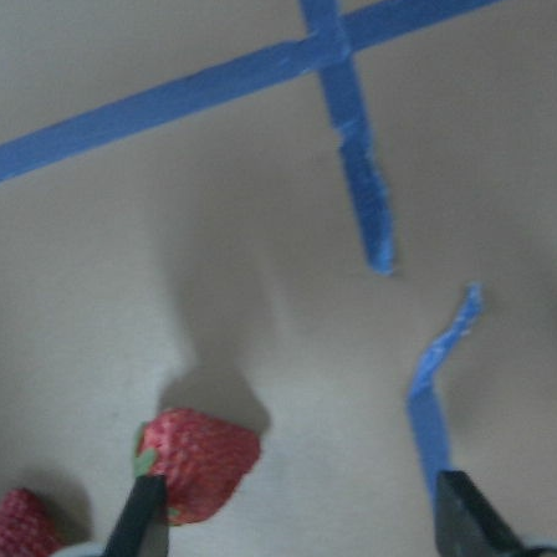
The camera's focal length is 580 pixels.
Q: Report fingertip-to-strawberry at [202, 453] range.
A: 30mm
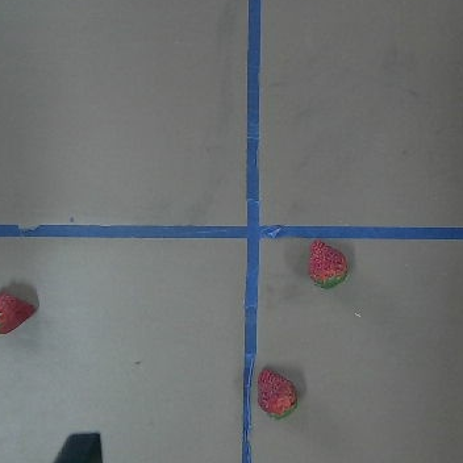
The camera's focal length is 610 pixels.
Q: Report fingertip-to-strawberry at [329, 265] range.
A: 324mm
